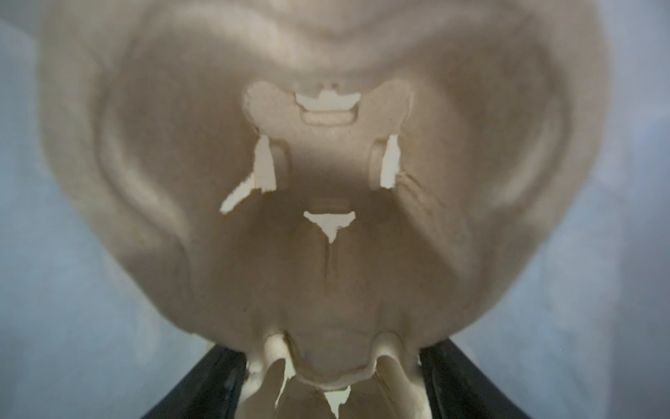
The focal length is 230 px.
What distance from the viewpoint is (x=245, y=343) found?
0.370ft

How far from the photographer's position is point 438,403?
0.079 meters

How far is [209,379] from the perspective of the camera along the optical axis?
0.068 m

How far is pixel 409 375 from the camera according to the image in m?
0.093

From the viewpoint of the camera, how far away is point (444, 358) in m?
0.075

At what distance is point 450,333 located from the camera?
12.9 cm

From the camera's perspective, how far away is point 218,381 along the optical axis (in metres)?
0.073

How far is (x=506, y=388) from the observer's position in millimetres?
218

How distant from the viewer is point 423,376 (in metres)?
0.088
